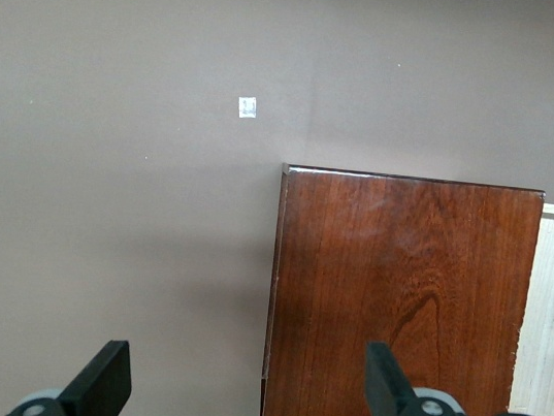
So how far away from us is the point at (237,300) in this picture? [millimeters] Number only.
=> 615
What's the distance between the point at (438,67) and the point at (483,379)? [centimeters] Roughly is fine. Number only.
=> 42
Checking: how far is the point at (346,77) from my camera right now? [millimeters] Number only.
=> 579
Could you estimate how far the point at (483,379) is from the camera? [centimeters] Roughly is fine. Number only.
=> 42
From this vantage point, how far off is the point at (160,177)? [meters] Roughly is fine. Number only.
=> 0.59
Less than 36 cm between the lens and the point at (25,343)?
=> no
